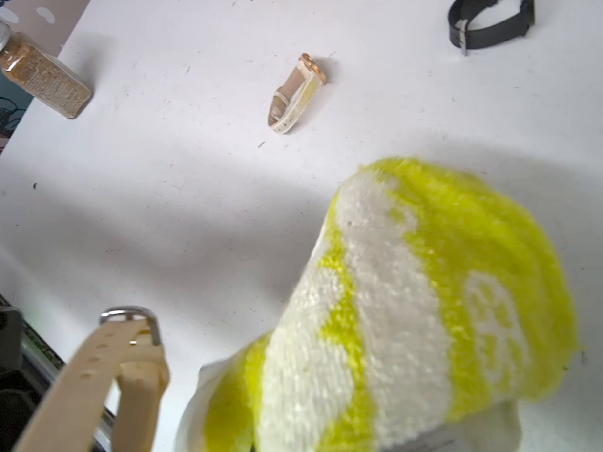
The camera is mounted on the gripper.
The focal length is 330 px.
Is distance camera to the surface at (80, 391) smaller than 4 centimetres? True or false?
false
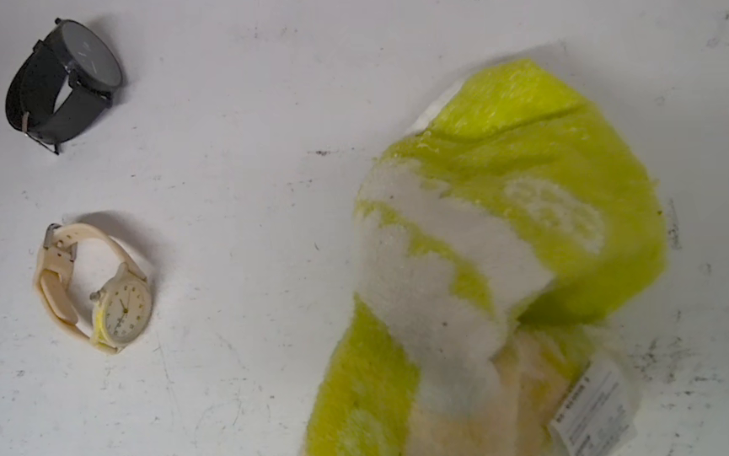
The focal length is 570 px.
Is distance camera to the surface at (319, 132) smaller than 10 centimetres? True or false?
false
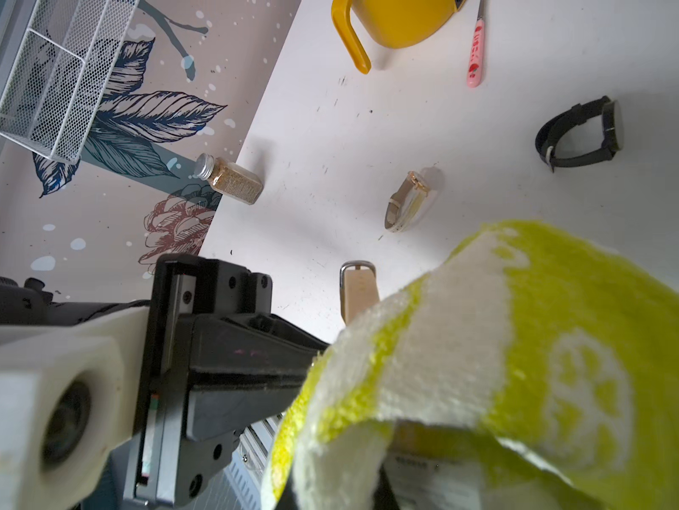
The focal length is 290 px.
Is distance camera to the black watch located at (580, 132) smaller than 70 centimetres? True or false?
true
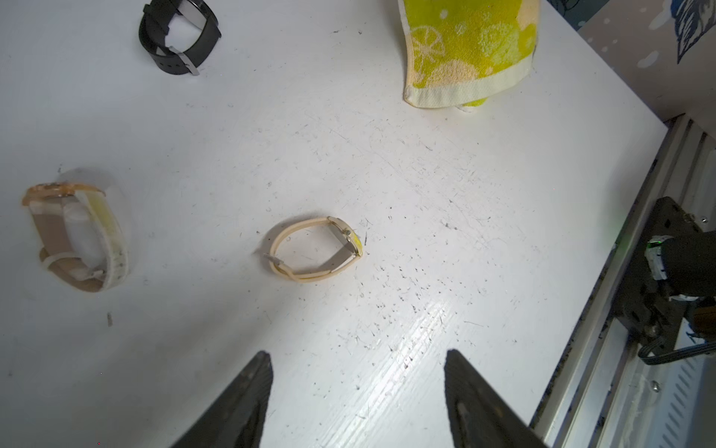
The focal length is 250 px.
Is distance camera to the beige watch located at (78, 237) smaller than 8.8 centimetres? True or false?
false
